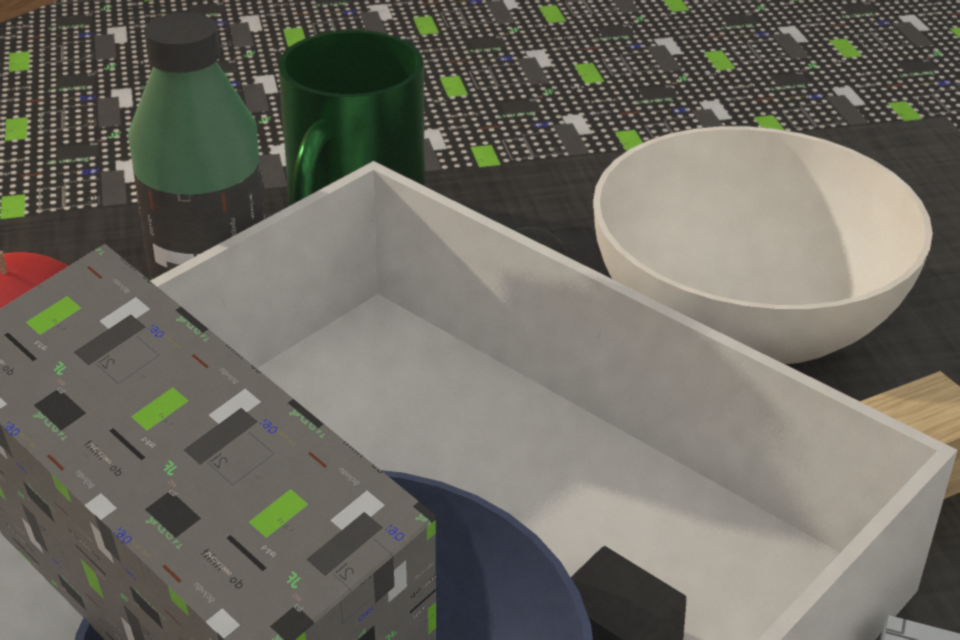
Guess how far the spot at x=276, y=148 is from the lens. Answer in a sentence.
That's 268.5 cm.

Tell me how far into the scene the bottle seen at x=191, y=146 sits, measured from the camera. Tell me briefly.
About 61.4 cm.

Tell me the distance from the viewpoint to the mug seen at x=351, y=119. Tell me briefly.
70.2 cm.

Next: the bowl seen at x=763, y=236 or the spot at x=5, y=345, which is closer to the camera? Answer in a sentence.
The spot at x=5, y=345 is closer.

